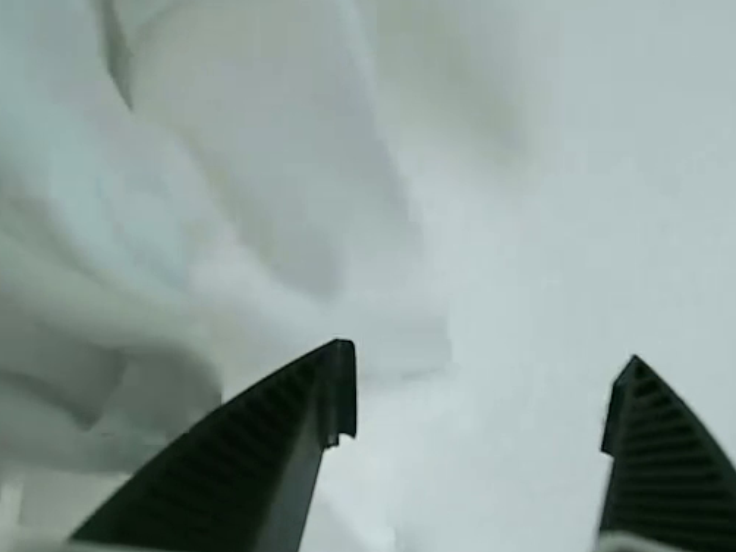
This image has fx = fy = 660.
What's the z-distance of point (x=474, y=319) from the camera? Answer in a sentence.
It's roughly 16.5 centimeters from the lens.
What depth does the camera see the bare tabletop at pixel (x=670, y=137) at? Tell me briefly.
Estimated at 15.7 centimeters.
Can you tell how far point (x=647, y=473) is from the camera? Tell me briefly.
Estimated at 9.2 centimeters.
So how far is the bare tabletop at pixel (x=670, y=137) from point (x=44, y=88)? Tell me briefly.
Straight line: 14.3 centimeters.
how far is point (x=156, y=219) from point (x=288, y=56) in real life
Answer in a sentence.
They're about 4.8 centimeters apart.
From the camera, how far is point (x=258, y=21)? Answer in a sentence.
That's 14.9 centimeters.
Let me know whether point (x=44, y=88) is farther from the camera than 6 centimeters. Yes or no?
Yes.
